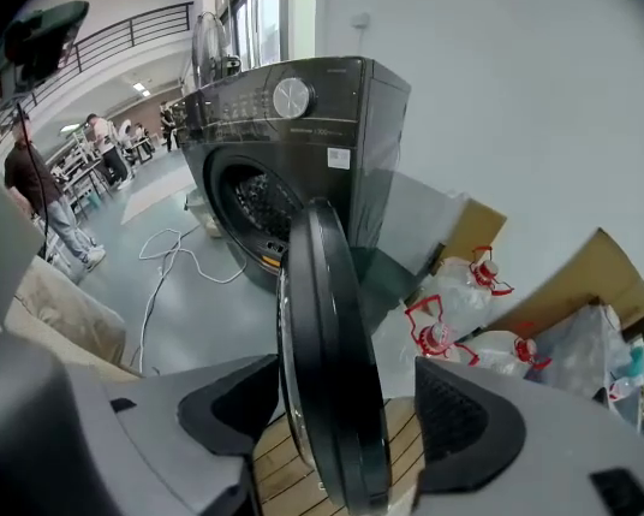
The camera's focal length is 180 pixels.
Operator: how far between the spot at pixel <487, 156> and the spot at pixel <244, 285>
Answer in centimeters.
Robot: Approx. 135.6 centimeters.
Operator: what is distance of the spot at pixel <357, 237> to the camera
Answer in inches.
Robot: Approx. 18.8 inches.
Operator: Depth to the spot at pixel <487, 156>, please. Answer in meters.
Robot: Approx. 0.529 meters.
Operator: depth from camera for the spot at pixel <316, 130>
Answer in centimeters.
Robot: Approx. 26.5 centimeters.
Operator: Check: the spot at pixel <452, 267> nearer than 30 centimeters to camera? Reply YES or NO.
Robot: NO.
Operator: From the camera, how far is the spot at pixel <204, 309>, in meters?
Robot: Approx. 0.894 meters.
